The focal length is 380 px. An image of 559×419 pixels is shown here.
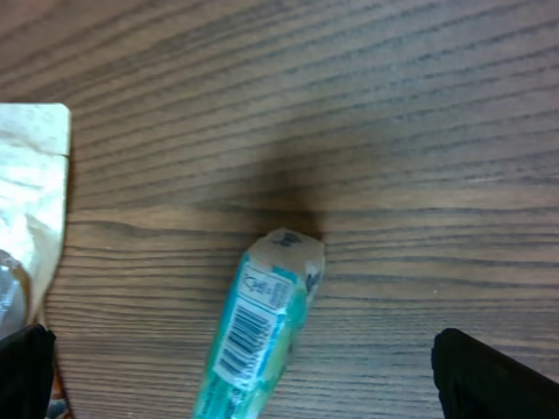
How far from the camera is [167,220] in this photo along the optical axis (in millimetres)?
188

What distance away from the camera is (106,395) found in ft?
0.691

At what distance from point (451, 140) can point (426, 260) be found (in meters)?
0.053

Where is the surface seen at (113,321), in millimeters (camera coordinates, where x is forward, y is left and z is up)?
(202, 92, -62)

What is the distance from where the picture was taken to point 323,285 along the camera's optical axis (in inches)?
7.12

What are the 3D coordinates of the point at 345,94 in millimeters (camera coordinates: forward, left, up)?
(166, -28, 50)

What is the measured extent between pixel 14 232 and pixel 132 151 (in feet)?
0.234

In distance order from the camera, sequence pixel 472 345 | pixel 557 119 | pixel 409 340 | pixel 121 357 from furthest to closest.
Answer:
1. pixel 121 357
2. pixel 409 340
3. pixel 557 119
4. pixel 472 345

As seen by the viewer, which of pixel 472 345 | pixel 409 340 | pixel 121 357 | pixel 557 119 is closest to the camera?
pixel 472 345

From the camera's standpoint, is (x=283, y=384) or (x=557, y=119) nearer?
(x=557, y=119)

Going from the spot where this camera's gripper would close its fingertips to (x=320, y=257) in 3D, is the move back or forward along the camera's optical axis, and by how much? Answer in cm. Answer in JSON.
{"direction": "forward", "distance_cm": 6.9}

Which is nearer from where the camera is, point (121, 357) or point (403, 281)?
point (403, 281)

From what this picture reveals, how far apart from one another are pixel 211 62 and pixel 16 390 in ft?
0.479

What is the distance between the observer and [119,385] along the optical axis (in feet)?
0.682

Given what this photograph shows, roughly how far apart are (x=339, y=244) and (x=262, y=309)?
0.200ft

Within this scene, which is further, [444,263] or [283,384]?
[283,384]

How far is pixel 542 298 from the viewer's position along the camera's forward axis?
0.167 metres

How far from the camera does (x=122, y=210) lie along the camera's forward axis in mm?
191

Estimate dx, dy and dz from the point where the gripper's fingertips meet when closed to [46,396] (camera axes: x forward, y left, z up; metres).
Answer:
(-0.006, 0.051, -0.012)

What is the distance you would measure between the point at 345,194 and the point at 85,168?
13.3cm

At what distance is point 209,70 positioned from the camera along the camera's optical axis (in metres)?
0.173

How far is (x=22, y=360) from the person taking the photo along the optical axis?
7.8 cm

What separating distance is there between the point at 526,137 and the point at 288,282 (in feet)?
0.378

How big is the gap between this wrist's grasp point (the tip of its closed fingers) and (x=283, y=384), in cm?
11.2

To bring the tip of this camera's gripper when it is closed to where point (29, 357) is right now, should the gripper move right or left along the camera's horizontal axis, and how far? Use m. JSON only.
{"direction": "left", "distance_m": 0.050}

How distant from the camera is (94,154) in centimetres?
18.9

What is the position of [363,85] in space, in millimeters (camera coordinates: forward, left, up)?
(165, -36, 53)
